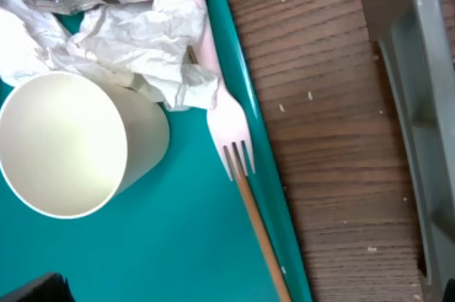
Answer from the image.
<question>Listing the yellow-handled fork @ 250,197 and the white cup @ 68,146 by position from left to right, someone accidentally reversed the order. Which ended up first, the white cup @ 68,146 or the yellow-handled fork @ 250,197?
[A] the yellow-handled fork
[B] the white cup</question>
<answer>A</answer>
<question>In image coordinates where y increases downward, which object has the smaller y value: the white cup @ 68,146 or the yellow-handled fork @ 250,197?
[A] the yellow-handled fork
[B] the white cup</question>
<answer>B</answer>
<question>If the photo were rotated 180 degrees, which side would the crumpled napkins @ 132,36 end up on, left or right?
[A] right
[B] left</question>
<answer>A</answer>
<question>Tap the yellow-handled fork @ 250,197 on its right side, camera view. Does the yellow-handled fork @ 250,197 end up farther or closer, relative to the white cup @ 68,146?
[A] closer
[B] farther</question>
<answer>A</answer>
